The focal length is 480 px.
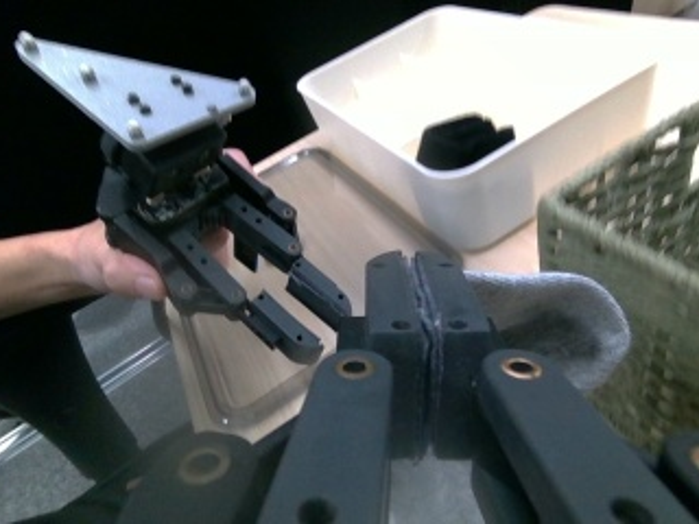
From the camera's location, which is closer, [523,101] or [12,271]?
[12,271]

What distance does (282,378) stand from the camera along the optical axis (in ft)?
1.053

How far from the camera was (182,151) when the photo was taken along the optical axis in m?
0.232

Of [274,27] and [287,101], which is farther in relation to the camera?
[287,101]

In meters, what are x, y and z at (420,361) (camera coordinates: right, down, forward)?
(0.012, 0.017, 0.079)

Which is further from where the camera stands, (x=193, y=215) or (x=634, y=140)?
(x=193, y=215)

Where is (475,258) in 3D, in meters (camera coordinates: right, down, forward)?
(0.091, -0.002, 0.340)

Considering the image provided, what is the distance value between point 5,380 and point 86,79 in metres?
0.356

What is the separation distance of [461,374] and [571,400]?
0.020 meters

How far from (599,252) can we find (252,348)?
25.2cm

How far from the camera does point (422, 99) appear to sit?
50.0cm

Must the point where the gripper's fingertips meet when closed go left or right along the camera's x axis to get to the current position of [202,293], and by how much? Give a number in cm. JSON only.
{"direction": "left", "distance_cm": 8.3}

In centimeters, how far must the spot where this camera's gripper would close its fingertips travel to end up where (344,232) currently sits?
30.5

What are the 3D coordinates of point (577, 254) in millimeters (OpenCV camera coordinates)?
(90, -3, 183)

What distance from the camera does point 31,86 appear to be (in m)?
0.875

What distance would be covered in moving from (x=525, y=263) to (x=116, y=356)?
1446 millimetres

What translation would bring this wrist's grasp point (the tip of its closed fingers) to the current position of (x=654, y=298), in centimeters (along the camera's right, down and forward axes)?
(9.1, 0.6, 4.5)

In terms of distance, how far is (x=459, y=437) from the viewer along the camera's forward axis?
80 millimetres

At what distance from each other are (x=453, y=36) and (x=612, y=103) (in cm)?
26.2

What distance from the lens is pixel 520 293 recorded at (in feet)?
0.425

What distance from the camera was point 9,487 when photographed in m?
1.233

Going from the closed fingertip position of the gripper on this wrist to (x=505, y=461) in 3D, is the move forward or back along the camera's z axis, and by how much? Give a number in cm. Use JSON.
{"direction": "back", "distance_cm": 4.4}

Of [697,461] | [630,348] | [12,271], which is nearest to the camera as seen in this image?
[697,461]

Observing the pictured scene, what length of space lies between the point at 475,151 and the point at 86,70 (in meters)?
0.218

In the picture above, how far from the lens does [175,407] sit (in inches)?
49.46

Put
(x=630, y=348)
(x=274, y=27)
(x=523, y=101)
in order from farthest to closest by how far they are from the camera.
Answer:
(x=274, y=27), (x=523, y=101), (x=630, y=348)

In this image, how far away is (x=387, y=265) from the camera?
0.337 ft
